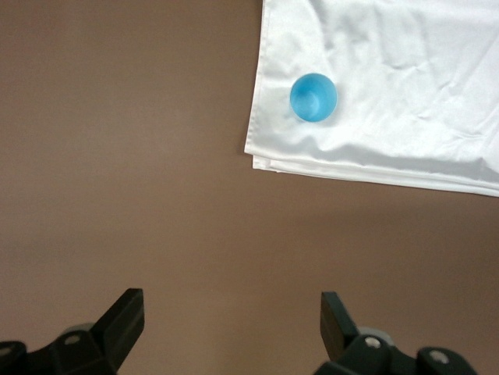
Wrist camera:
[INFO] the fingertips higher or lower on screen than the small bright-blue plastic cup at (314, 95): Lower
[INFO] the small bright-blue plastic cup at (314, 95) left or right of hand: Right
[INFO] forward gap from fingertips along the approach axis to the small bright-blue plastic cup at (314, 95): 0.32 meters
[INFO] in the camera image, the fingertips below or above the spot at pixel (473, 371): Above
